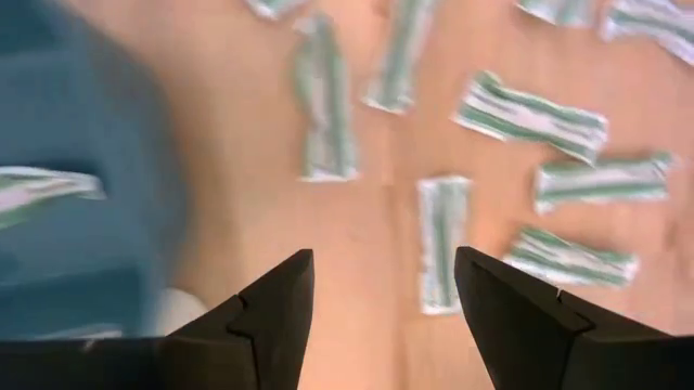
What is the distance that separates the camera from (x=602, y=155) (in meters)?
0.207

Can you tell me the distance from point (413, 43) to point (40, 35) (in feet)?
0.579

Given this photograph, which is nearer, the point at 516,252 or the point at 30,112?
the point at 30,112

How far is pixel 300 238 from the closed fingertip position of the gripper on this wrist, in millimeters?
102

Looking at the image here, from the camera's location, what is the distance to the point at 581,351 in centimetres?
5.5

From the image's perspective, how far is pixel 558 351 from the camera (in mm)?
60

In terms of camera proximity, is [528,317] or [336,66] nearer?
[528,317]

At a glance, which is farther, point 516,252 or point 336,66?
point 516,252

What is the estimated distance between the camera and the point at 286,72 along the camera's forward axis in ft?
0.590

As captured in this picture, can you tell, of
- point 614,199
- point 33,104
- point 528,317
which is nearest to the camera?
point 528,317

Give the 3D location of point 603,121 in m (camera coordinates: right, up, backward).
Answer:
(0.147, 0.045, -0.202)

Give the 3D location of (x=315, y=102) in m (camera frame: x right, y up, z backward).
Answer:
(-0.018, 0.051, -0.185)

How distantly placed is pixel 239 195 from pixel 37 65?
0.368ft

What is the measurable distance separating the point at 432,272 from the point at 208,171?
0.471ft

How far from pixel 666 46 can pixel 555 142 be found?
78 millimetres

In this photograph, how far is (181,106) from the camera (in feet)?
0.590

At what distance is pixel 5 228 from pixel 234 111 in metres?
0.138

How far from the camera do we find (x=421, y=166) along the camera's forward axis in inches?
7.85

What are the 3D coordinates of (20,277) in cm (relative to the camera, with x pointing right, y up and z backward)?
(-18.3, -4.4, -19.3)

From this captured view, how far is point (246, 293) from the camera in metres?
0.075

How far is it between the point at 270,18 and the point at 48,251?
0.174 m

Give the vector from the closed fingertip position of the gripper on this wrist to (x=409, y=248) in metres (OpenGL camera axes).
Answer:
(0.026, -0.011, -0.103)

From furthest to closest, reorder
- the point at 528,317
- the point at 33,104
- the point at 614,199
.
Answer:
the point at 614,199
the point at 33,104
the point at 528,317

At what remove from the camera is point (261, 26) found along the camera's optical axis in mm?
174

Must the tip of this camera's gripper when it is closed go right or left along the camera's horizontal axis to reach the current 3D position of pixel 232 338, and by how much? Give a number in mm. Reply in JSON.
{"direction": "left", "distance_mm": 29}

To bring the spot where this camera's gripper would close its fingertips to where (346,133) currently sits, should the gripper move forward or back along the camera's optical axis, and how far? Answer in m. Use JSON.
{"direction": "forward", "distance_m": 0.081}

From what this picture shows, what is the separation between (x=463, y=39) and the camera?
0.601 ft
